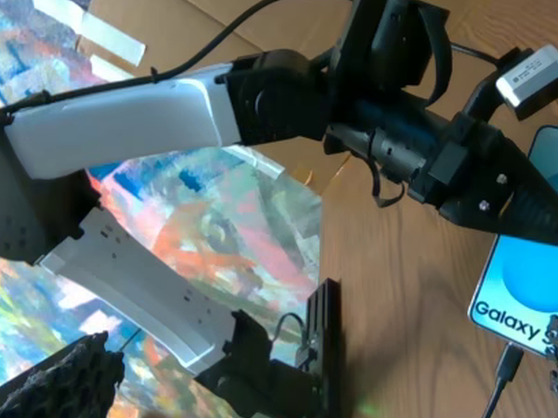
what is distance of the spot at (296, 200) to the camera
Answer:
106.7 cm
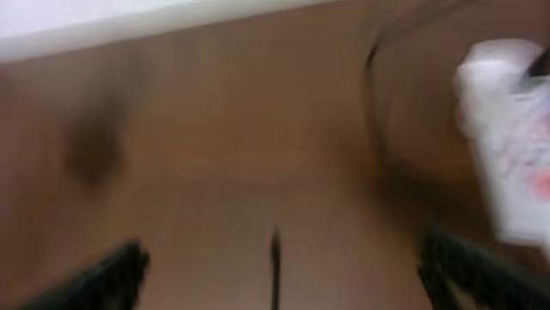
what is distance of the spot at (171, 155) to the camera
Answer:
41.3 cm
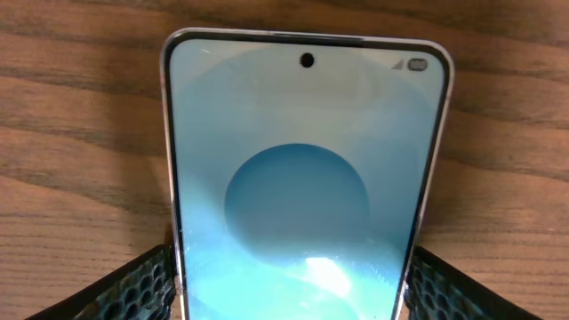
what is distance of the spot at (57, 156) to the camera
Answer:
8.3 cm
